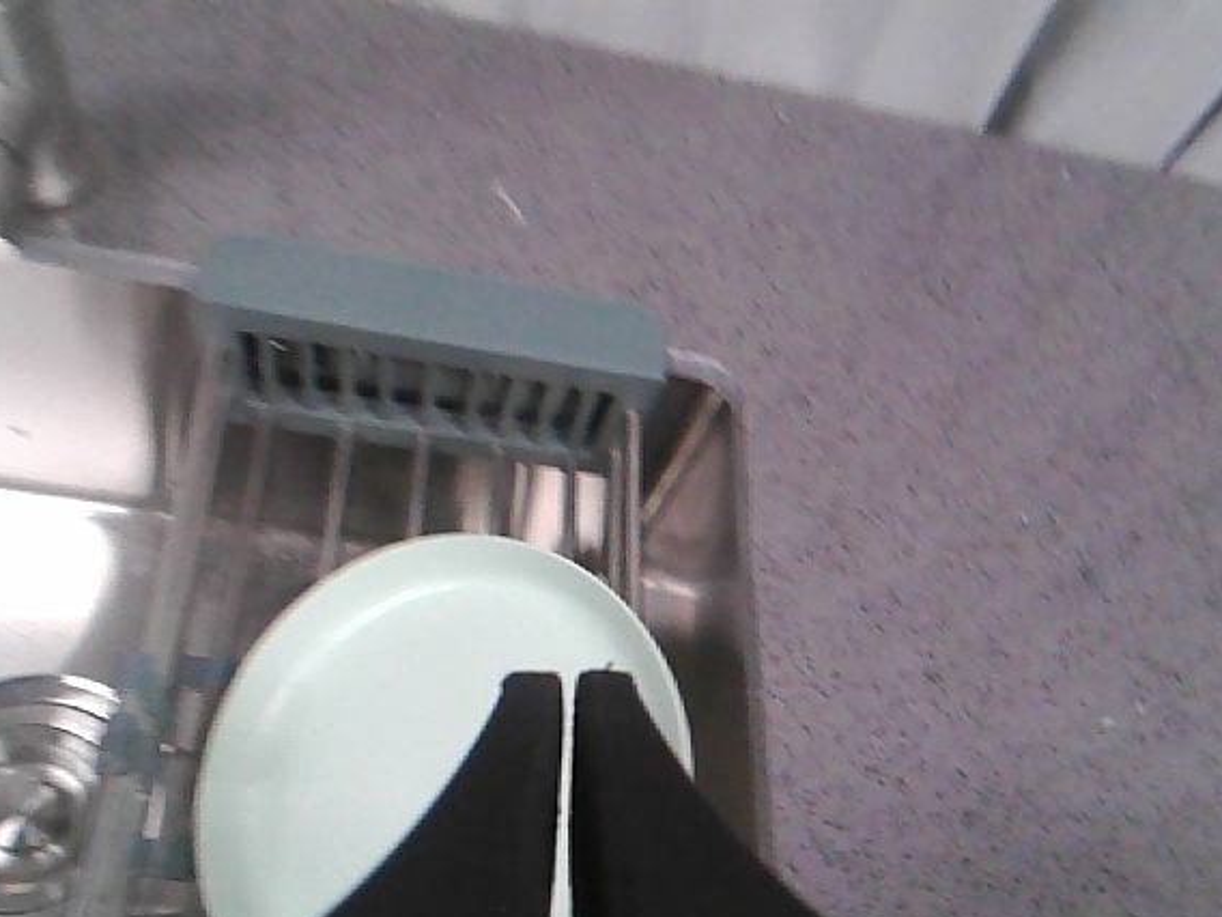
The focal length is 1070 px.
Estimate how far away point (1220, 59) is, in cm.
51.7
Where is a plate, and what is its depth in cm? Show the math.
Pixel: (351, 711)
Edge pixels: (194, 814), (632, 613)
Apparent size = sqrt((632 - 194)^2 + (814 - 613)^2) = 482 px
Real size: about 17.3 cm
Distance from the camera = focal length * real size / apparent size = 1070 * 17.3 / 482 = 38.4 cm
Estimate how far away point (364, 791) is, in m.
0.405
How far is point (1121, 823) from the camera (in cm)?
40.5
